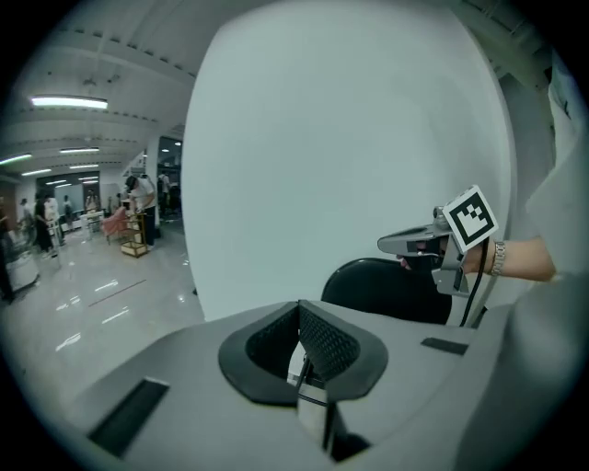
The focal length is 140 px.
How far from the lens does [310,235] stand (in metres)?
0.482

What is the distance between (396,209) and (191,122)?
100.7 centimetres

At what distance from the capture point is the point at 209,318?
826 millimetres

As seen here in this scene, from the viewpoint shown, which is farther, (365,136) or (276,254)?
(276,254)

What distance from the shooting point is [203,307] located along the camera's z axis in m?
0.806

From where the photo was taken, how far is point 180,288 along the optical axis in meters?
1.362

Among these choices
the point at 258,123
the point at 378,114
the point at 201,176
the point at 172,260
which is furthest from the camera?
the point at 172,260

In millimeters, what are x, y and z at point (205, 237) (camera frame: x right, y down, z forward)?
(-456, 19, 634)

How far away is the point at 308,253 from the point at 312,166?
298 millimetres

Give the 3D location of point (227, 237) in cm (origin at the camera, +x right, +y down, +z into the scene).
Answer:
(-30.6, 1.7, 59.1)

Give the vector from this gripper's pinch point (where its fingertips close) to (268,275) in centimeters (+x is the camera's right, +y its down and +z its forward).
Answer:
(-12.3, 12.2, 45.7)

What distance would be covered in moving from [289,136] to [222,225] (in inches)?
18.17

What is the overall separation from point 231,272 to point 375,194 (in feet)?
2.253

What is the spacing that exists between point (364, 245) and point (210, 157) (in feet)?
2.401

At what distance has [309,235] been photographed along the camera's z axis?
0.483 metres

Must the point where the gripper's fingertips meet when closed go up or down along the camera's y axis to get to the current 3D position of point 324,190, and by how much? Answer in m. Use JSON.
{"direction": "up", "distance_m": 0.194}

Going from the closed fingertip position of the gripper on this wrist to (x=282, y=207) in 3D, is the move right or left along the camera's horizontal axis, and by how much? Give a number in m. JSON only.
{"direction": "left", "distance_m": 0.053}

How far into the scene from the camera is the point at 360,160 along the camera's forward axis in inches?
14.93

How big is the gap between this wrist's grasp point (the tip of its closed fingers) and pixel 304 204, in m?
0.387

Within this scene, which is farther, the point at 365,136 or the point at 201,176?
the point at 201,176

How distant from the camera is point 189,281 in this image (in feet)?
4.960

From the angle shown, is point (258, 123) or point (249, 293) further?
point (249, 293)

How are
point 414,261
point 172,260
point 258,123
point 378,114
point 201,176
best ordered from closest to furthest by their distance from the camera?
point 414,261 → point 378,114 → point 258,123 → point 201,176 → point 172,260

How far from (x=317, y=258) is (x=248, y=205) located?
33.5cm

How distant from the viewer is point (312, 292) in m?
0.521

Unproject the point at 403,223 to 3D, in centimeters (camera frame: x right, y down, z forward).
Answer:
(34.5, -3.5, 38.0)

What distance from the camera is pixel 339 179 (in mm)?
413
